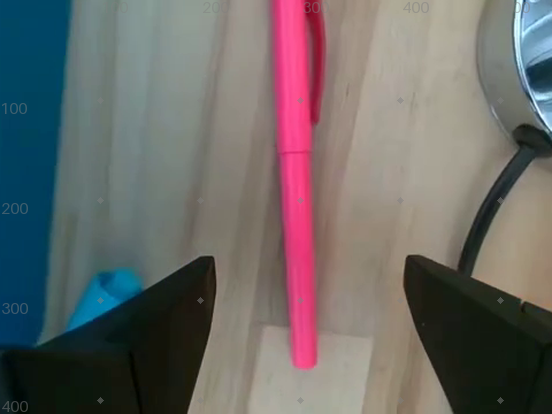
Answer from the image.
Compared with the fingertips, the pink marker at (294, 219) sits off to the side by 5 millimeters to the left.
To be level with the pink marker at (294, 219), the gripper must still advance 20 millimeters.
